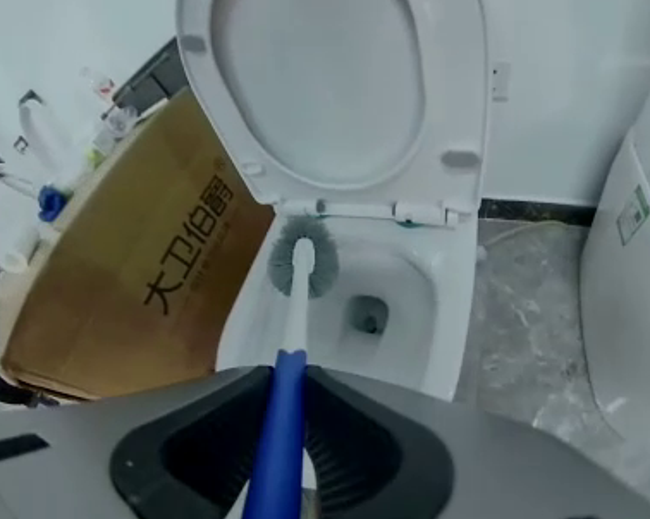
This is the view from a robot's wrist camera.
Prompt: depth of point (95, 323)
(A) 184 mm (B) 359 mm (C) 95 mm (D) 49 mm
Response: (B) 359 mm

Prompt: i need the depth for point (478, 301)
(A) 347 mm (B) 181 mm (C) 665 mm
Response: (C) 665 mm

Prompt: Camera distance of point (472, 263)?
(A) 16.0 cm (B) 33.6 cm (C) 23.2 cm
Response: (B) 33.6 cm

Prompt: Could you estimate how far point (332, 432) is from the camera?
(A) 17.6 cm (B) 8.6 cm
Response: (B) 8.6 cm

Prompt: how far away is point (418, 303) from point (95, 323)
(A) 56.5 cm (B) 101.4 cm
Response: (A) 56.5 cm

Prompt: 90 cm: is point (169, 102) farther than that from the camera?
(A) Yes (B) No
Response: (B) No

